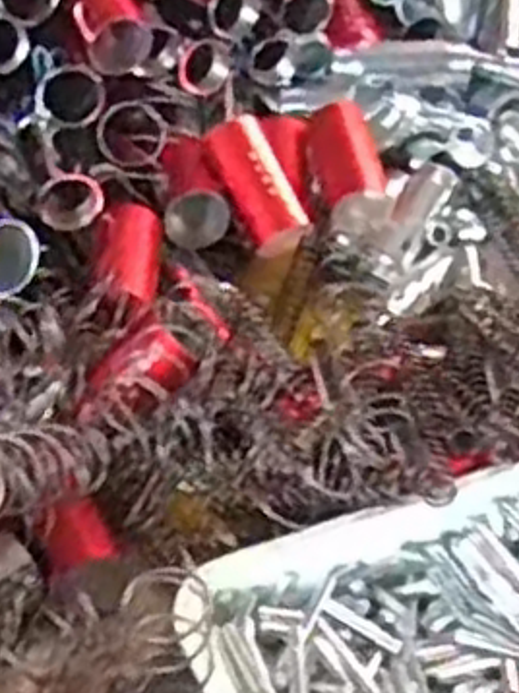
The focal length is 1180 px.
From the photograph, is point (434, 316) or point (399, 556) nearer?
point (399, 556)

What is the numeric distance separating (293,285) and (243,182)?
0.054 meters

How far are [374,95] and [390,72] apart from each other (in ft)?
0.047

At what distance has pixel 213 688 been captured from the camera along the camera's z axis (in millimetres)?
350

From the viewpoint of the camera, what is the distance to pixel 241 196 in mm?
551

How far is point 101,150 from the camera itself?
1.792 feet

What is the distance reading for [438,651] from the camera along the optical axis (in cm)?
39.9

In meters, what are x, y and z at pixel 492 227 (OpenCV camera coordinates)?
(0.113, -0.058, 0.568)

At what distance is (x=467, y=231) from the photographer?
1.867 feet

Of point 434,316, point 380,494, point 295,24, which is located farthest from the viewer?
point 295,24

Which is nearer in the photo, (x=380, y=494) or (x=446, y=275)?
(x=380, y=494)

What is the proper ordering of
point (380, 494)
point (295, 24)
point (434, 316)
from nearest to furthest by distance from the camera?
point (380, 494) < point (434, 316) < point (295, 24)

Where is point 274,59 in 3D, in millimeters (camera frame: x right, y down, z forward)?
(8, -153, 622)

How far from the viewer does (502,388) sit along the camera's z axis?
44.7 centimetres

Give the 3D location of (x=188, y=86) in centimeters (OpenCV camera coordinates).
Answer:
(-3.5, -13.0, 58.5)

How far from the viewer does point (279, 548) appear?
0.400 meters

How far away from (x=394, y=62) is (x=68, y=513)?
30.7 centimetres

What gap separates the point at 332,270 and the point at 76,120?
0.138 m

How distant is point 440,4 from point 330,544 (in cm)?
36.9

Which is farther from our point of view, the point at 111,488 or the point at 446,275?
the point at 446,275

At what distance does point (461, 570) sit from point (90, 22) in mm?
303

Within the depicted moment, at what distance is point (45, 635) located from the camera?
0.394 m

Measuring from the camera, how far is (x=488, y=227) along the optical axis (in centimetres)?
56.9
